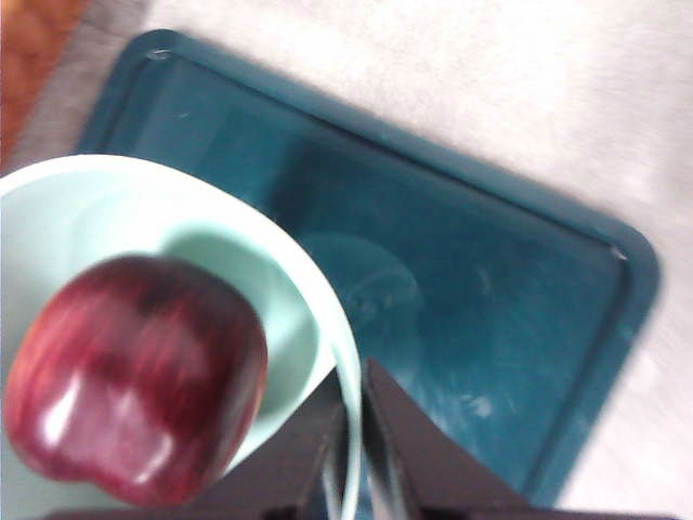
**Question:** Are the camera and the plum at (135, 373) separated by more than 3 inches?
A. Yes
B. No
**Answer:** A.

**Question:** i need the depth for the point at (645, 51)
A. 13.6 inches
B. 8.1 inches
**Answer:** B.

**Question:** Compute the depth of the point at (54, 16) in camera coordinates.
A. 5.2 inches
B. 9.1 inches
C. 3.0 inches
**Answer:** B.

